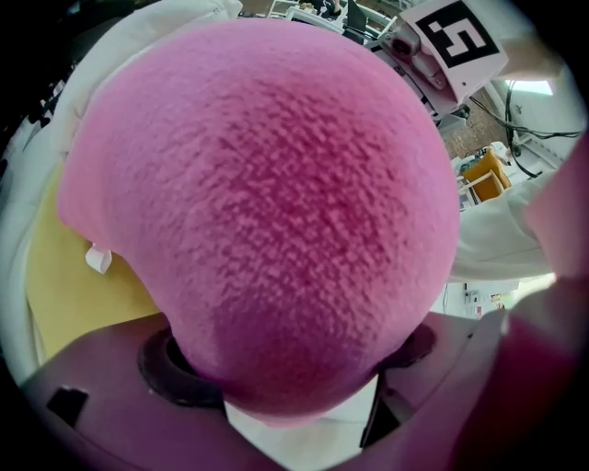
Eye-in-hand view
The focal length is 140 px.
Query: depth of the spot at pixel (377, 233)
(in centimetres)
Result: 6.4
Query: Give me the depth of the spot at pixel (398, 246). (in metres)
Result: 0.065
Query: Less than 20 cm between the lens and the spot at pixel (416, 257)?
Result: Yes
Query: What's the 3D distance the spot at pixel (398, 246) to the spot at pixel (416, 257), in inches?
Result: 0.6
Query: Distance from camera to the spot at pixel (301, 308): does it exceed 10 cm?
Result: No
